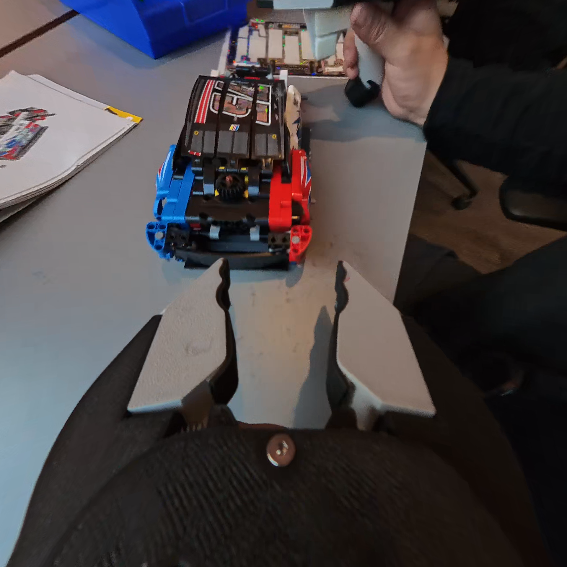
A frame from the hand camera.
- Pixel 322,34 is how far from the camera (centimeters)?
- Pixel 322,34 is at a depth of 21.7 centimeters.
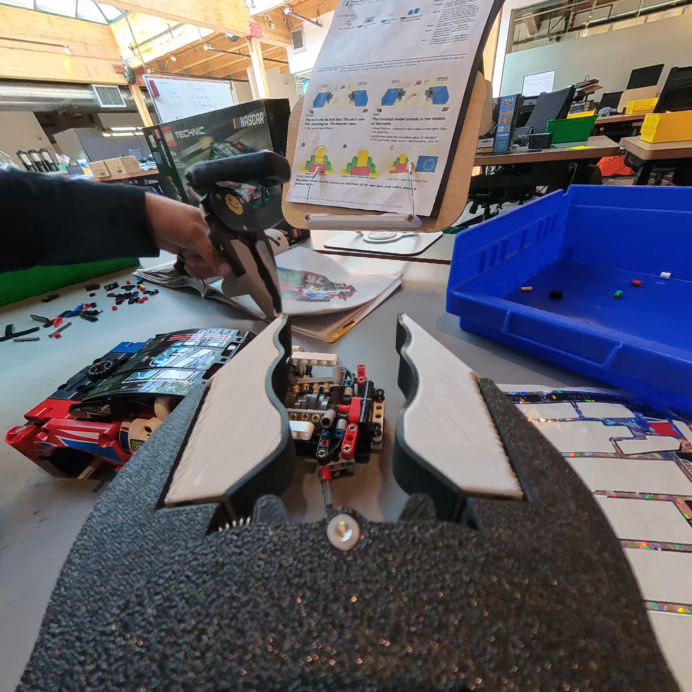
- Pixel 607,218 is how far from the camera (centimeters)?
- Pixel 607,218 is at a depth of 38.5 centimeters.
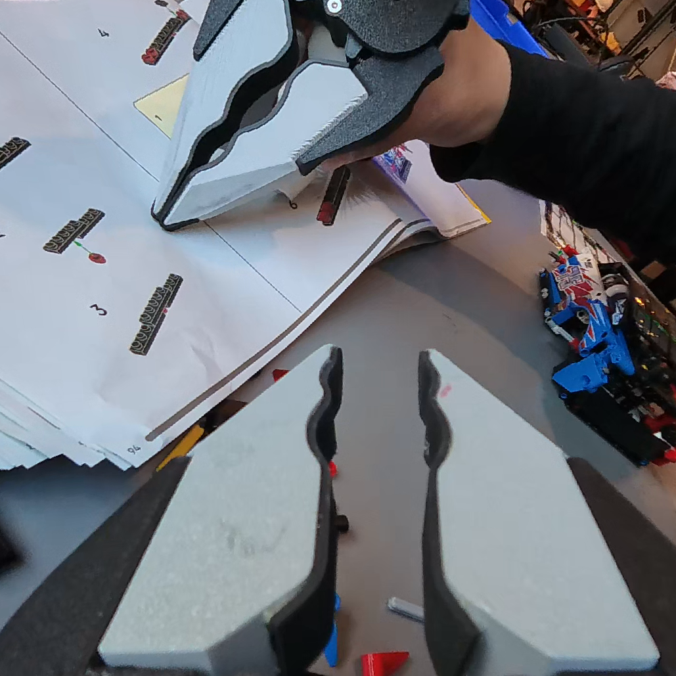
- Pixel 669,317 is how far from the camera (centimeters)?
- Pixel 669,317 is at a depth of 45.6 centimeters.
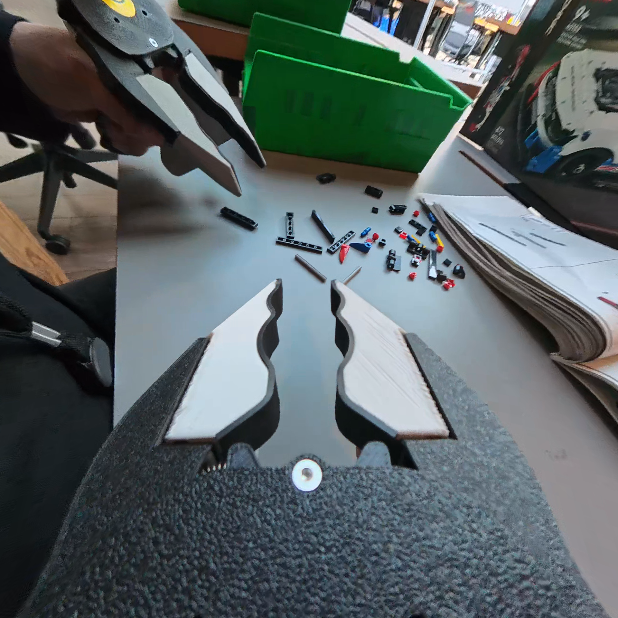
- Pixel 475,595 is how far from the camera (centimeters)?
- Pixel 475,595 is at a depth of 3.8 centimeters.
